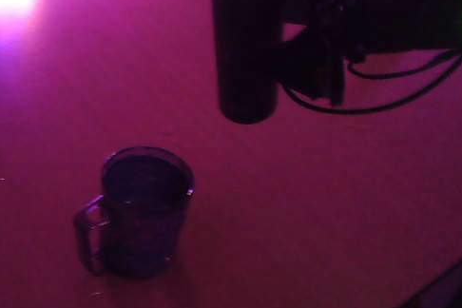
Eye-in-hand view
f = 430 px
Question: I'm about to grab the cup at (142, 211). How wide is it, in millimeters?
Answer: 76 millimeters

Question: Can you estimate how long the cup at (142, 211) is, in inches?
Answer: 4.8 inches

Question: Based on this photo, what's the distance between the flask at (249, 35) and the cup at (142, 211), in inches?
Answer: 7.0 inches

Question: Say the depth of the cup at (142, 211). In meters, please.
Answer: 0.337 meters

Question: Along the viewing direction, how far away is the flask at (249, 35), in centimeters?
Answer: 37.2 centimeters

